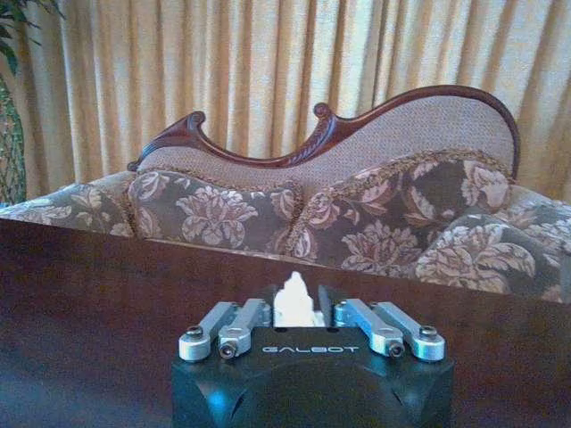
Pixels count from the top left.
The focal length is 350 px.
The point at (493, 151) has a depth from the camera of 52.5 inches.
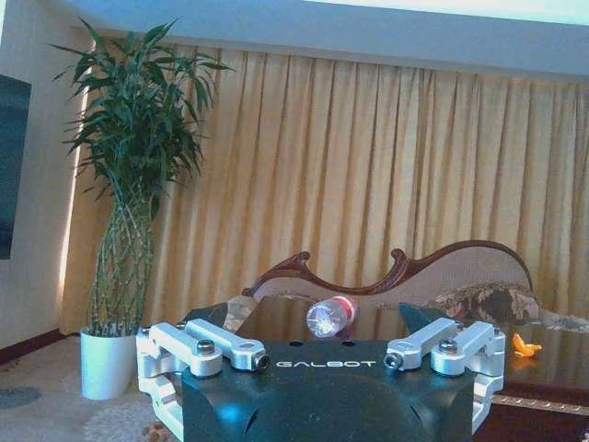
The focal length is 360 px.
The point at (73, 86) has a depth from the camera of 101.5 inches.
